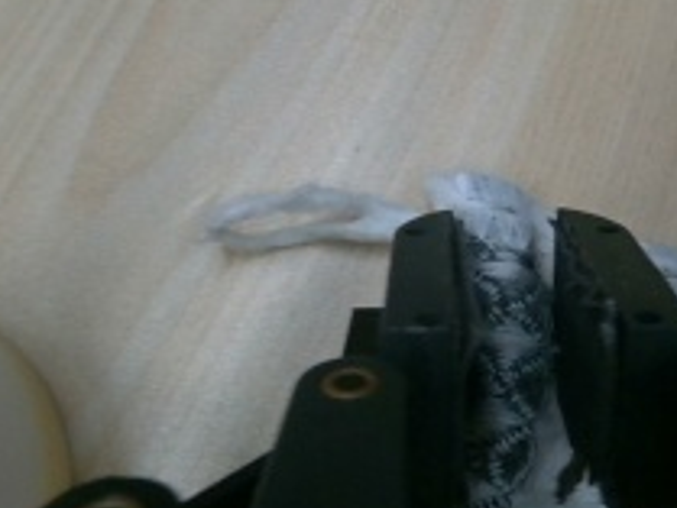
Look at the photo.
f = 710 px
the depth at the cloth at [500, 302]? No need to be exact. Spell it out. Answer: nine centimetres
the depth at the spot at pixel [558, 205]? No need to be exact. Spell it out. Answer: twelve centimetres
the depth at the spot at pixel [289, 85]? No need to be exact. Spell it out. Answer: thirteen centimetres
